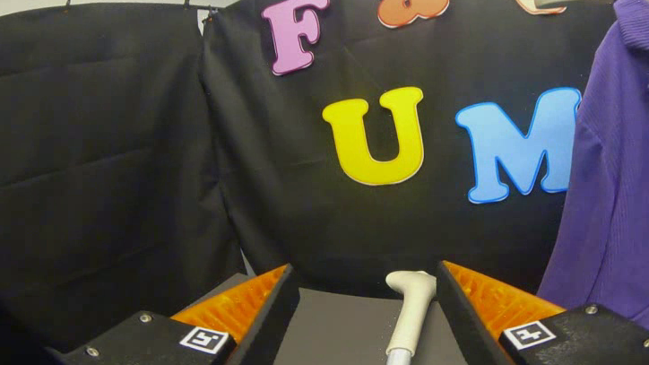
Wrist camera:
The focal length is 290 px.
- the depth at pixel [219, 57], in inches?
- Roughly 38.3 inches from the viewpoint.
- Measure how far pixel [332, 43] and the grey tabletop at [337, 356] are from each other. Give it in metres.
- Looks like 0.906 metres.
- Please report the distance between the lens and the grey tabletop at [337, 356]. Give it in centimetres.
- Close to 34.5 centimetres.
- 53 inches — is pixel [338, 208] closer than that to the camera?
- Yes.
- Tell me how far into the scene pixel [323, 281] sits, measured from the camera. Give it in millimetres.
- Depth: 992 millimetres.
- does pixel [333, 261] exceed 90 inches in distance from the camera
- No.
